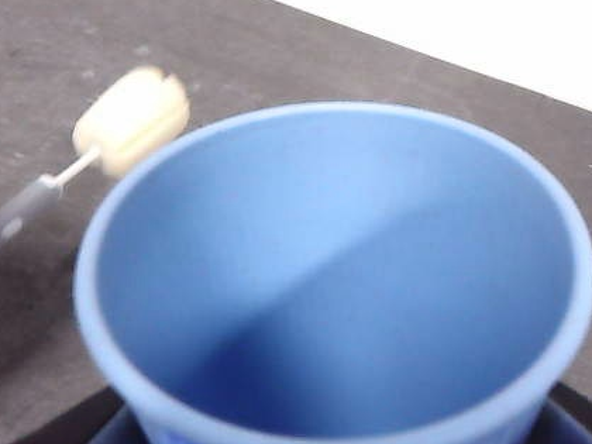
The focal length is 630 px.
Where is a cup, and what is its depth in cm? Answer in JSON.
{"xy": [336, 324], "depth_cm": 14.6}
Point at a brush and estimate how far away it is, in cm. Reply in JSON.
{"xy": [48, 190], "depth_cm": 38.9}
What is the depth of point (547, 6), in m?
0.687
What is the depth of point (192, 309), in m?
0.122
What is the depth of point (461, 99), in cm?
71.9
